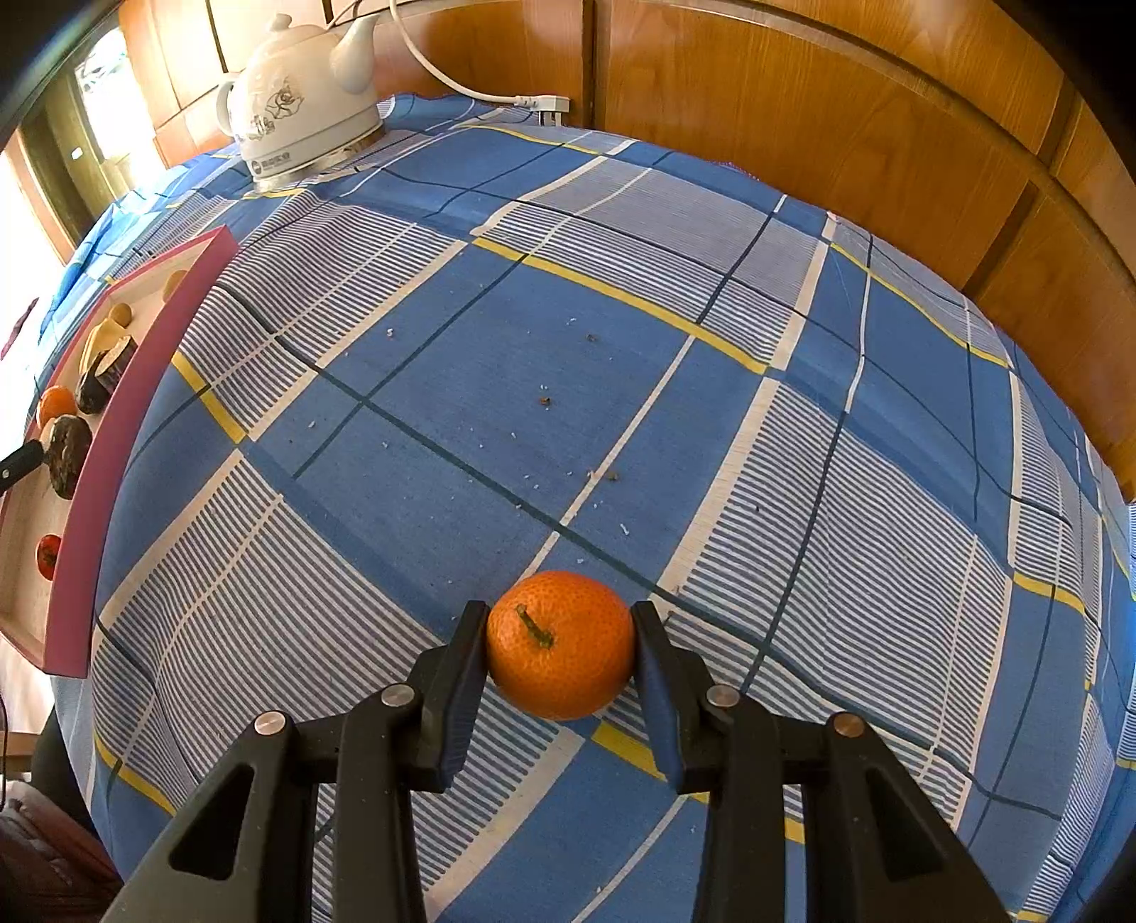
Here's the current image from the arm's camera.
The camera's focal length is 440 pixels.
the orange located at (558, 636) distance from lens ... 95 millimetres
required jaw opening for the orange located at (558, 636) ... 35 millimetres
